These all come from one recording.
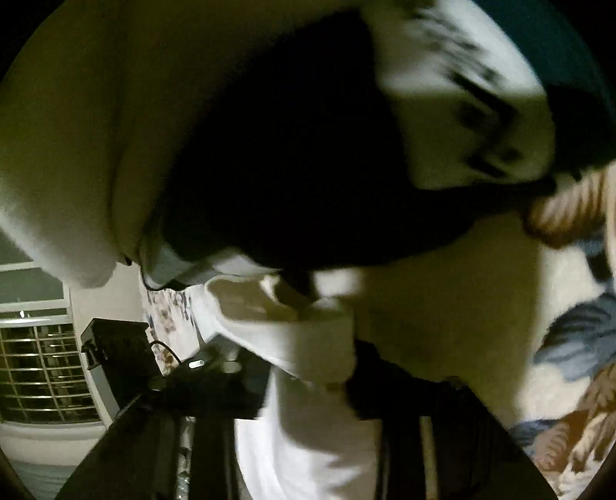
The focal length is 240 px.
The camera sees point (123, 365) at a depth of 9 inches.
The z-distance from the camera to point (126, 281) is 41 inches.
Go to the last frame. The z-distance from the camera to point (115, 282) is 40 inches.
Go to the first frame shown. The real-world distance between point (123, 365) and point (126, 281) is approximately 44 inches.
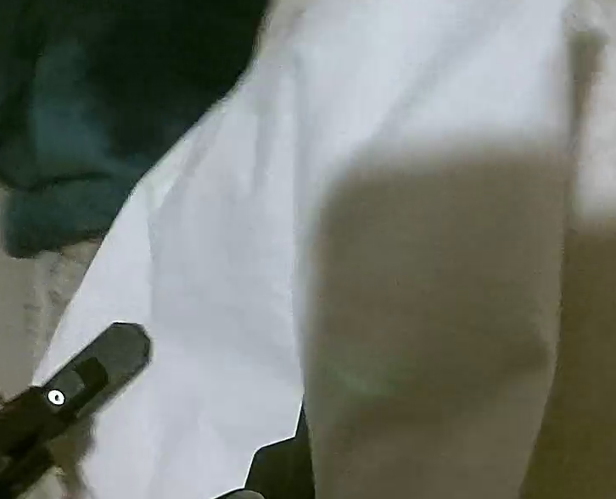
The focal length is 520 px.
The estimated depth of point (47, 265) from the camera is 38 inches.
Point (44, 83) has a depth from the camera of 23 inches.
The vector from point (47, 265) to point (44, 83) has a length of 19 inches.
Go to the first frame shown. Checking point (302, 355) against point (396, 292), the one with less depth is point (302, 355).
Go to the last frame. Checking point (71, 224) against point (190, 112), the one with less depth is point (190, 112).
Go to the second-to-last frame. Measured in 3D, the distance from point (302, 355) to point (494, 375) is 3 inches.
